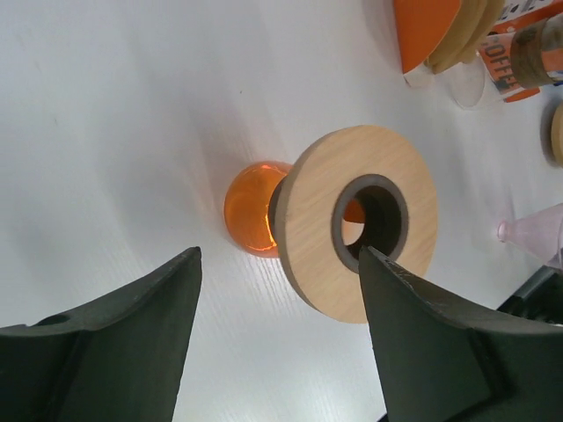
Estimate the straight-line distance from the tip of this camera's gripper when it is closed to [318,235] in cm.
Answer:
4.3

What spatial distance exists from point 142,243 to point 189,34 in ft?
0.58

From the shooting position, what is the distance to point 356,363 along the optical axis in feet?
1.29

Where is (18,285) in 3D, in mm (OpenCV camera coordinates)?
(-188, 55, 235)

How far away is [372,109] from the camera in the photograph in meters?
0.39

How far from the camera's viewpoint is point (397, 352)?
10.0cm

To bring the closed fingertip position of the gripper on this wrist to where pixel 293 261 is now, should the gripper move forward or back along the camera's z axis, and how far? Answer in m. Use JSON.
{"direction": "forward", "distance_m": 0.030}

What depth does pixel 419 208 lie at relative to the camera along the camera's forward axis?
0.23 metres

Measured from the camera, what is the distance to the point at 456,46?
375mm

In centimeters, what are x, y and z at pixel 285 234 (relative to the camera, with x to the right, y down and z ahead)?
(0.0, 1.4, 17.7)

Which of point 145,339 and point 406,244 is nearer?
point 145,339

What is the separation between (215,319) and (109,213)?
12.9cm

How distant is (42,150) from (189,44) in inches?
5.58

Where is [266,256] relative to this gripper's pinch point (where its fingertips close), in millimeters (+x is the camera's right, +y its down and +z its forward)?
(-16, 29, 178)

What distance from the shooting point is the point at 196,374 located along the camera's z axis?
0.30 meters

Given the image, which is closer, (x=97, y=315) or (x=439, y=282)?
(x=97, y=315)

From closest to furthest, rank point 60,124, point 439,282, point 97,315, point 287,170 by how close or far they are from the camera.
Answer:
point 97,315
point 60,124
point 287,170
point 439,282

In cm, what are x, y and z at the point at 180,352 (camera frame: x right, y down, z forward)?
(-3.6, 5.0, 11.7)

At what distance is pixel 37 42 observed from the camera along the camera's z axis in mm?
236

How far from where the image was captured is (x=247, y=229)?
31.4cm

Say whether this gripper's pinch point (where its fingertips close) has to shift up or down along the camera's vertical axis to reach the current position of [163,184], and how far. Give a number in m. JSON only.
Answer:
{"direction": "up", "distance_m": 0.037}

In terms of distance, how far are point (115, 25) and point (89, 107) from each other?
6.7cm

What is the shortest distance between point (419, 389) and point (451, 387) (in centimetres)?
1.9

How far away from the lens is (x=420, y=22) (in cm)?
36.5

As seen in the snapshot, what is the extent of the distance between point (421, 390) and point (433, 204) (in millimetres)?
171

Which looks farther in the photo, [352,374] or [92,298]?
[352,374]

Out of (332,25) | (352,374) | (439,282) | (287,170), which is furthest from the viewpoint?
(439,282)
